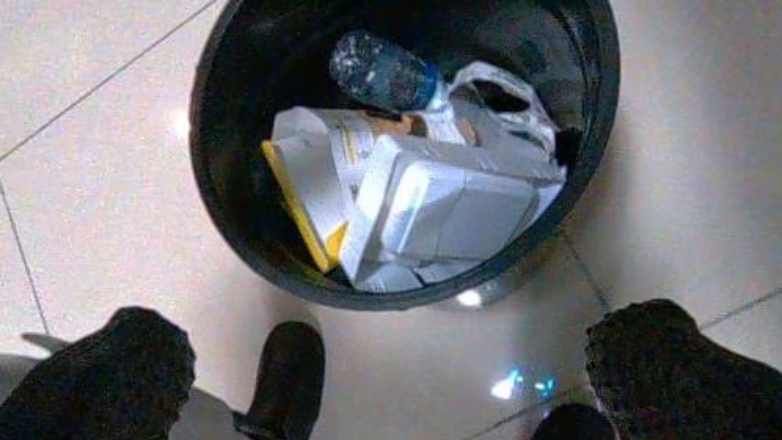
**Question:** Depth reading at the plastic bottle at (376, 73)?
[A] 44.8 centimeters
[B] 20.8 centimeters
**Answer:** A

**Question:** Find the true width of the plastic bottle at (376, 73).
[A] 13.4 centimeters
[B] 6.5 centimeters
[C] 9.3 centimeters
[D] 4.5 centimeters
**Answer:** D

